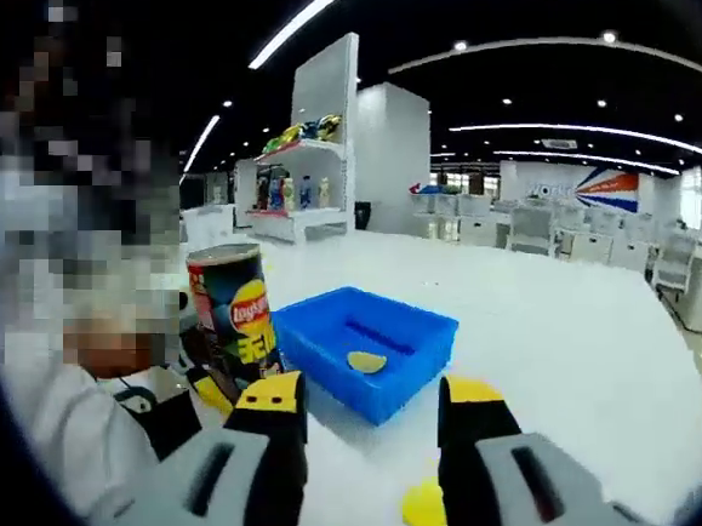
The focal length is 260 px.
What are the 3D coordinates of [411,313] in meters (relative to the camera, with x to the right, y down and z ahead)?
(0.088, 0.075, 0.364)

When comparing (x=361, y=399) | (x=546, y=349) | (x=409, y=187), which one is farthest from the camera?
(x=409, y=187)

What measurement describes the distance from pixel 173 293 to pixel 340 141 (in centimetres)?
132.6

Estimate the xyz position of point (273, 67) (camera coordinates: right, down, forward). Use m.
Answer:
(-1.121, -2.575, 2.559)

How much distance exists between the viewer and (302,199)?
160.1 cm

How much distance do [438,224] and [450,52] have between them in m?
2.100

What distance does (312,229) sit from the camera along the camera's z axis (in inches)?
68.88

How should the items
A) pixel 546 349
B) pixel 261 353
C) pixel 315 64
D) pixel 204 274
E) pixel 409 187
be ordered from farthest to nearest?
pixel 409 187 > pixel 315 64 > pixel 546 349 > pixel 261 353 > pixel 204 274

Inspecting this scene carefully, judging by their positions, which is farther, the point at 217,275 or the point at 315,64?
the point at 315,64

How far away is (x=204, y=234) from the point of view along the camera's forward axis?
3.586 ft

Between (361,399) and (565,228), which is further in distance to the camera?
(565,228)

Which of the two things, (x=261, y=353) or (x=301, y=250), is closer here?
(x=261, y=353)

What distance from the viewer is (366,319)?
43.9 cm

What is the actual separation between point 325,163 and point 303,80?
0.815 meters

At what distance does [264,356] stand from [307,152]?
1.344m

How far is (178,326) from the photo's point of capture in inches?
9.88

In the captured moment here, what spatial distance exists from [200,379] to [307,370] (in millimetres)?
152

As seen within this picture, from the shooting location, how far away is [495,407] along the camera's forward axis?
69mm

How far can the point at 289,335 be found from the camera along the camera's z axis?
0.325 m

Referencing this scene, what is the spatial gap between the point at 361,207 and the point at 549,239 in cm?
211.3

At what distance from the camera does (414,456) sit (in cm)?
19.3

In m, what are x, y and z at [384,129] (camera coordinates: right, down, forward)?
(0.388, -1.646, 2.815)

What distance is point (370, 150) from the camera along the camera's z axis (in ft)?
9.845
